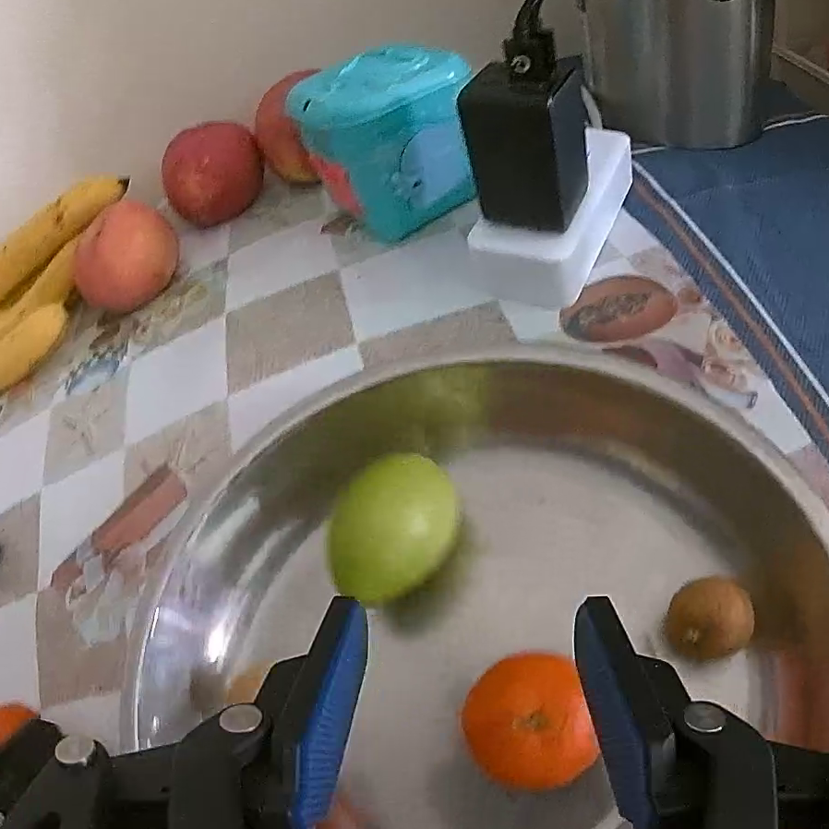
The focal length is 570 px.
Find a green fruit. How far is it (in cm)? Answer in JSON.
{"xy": [394, 522], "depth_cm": 17.4}
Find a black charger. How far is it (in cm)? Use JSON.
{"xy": [522, 113], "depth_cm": 17.0}
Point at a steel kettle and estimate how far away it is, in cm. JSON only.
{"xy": [677, 33], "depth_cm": 23.8}
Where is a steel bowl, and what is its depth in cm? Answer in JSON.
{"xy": [599, 475], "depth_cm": 19.2}
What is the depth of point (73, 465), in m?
0.252
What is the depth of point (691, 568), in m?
0.172
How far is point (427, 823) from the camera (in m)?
0.150
